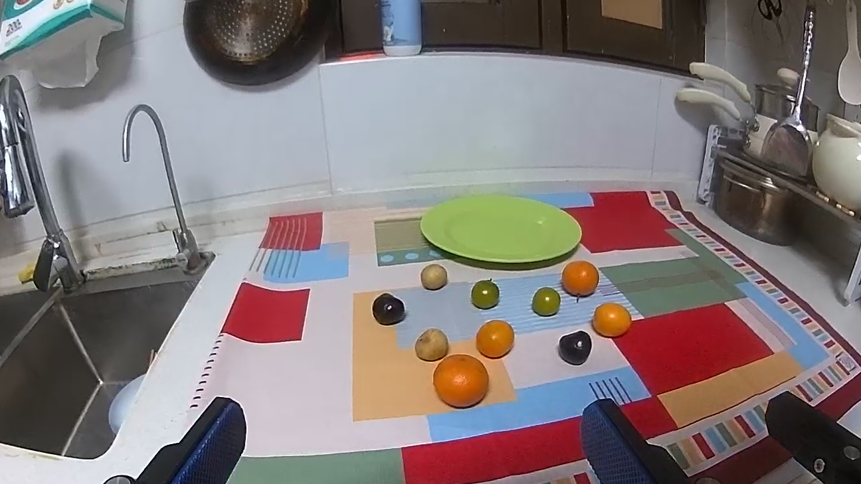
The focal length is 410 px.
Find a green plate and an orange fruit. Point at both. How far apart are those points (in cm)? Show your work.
Green plate: at (493, 228), depth ≈ 56.7 cm
Orange fruit: at (460, 378), depth ≈ 28.6 cm
Difference across the image ≈ 16.7 cm
Depth difference = 56.7 − 28.6 = 28.1 cm
Total distance = √(difference across the image² + depth difference²) = √(16.7² + 28.1²) = 32.7 cm
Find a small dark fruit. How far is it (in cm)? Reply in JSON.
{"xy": [574, 348], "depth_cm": 32.2}
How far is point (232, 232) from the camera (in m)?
0.617
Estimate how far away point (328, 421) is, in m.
0.291
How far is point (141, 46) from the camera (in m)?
0.450
